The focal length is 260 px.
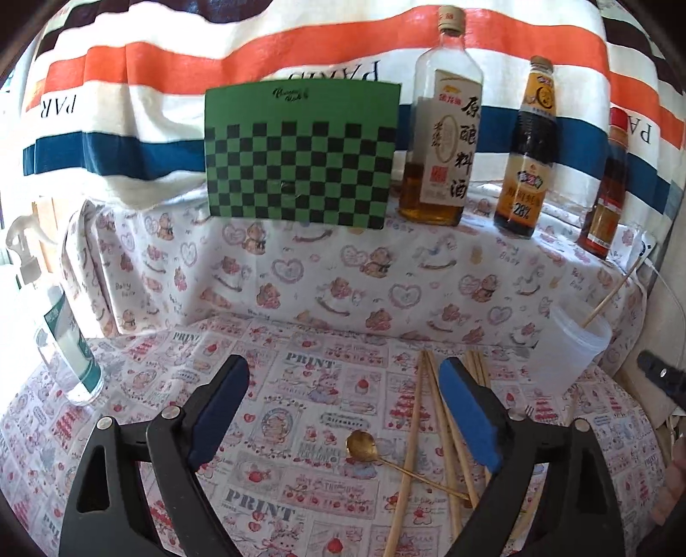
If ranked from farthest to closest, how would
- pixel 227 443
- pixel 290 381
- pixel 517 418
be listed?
pixel 290 381, pixel 227 443, pixel 517 418

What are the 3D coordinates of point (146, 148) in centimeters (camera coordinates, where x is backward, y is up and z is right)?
(-22.8, 17.2, -24.3)

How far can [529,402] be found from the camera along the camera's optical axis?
0.751ft

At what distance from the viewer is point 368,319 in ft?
0.99

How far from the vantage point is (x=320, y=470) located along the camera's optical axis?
0.17m

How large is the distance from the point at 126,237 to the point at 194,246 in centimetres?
14.4

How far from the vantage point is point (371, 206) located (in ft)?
0.71

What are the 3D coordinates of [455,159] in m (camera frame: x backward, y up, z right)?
(-0.218, 0.124, 0.111)

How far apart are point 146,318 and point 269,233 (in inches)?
11.71

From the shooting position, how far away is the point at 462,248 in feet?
0.82

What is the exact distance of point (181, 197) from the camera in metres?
0.28

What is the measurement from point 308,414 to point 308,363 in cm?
6.5

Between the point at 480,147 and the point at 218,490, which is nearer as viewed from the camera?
the point at 218,490

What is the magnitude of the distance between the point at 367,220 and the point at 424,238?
6.5cm

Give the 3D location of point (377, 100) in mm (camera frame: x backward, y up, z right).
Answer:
(-165, 144, 27)

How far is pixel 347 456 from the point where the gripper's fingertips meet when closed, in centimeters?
12.0

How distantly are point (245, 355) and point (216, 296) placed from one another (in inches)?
3.68

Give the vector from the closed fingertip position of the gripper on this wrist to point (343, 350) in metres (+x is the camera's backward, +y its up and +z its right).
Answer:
(-0.166, -0.039, 0.002)

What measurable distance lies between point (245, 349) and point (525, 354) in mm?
372

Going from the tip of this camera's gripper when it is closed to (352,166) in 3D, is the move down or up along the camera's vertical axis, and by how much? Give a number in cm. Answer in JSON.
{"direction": "up", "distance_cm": 13.3}

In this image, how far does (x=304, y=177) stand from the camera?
0.21m

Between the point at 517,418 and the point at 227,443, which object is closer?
the point at 517,418

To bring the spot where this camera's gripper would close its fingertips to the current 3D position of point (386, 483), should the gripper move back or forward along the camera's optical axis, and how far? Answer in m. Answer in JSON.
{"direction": "forward", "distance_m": 0.034}

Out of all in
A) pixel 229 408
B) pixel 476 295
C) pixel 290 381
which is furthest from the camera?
pixel 476 295

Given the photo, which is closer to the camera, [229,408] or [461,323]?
[229,408]

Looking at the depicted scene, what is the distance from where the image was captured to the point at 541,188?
22.8cm

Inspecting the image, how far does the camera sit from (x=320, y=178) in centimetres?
20.8
